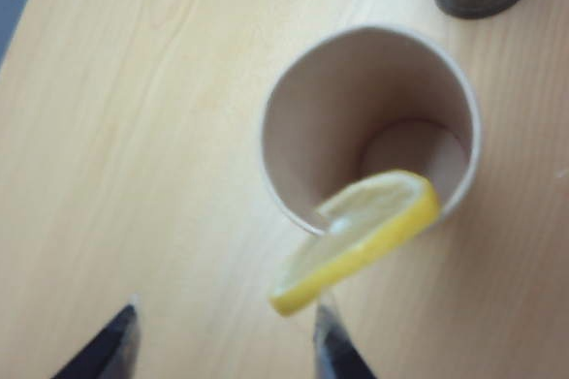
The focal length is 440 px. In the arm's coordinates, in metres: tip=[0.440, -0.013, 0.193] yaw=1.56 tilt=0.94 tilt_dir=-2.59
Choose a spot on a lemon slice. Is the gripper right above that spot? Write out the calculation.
Lemon slice: at (382, 209)
Going straight down, the gripper lands at: (300, 312)
Offset right in the image ≈ 0.018 m
Offset up in the image ≈ 0.029 m
Image right, in the arm's axes = (cos(yaw), sin(yaw)) = (cos(1.56), sin(1.56)) = (0.011, 1.000)
Image up, in the arm's axes = (-sin(yaw), cos(yaw)) = (-1.000, 0.011)
Move = offset right × image right + offset up × image up = 0.018 × (0.011, 1.000) + 0.029 × (-1.000, 0.011) = (-0.029, 0.018) m
Target = tip + move = (0.440, -0.013) + (-0.029, 0.018) = (0.411, 0.005) m
Length of the move = √((-0.029)² + 0.018²) = 0.034 m
Lined up (within 0.02 m)? 0.034 ≥ 0.02, so no
